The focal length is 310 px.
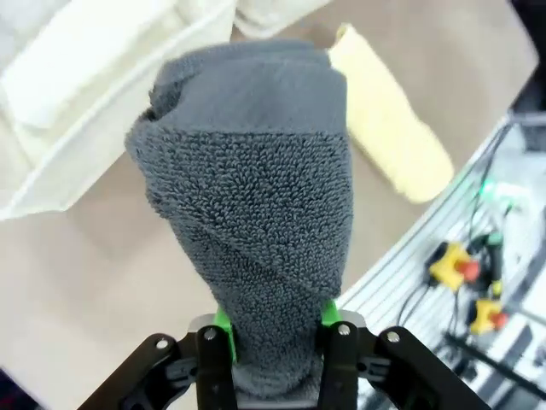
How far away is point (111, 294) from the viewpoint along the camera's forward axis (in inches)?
13.29

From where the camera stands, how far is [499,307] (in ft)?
1.96

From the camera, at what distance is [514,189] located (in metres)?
0.55

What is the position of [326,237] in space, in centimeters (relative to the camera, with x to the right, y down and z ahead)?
(1.7, 0.9, 9.5)

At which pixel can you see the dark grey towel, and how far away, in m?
(257, 171), 0.082 m

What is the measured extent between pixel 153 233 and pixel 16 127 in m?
0.23

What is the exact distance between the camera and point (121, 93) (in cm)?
19.3

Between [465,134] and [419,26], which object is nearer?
[419,26]

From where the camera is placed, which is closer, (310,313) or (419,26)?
(310,313)

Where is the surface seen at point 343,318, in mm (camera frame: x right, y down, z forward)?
(28, 43, 115)

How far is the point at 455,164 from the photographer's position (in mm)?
415

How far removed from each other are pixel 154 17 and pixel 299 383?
38.3cm

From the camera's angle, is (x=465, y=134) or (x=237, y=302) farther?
(x=465, y=134)

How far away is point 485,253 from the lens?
60.8 centimetres

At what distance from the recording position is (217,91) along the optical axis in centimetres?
7.9

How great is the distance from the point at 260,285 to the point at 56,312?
37.7 centimetres

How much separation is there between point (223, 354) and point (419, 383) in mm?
65

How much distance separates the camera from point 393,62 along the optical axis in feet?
1.23
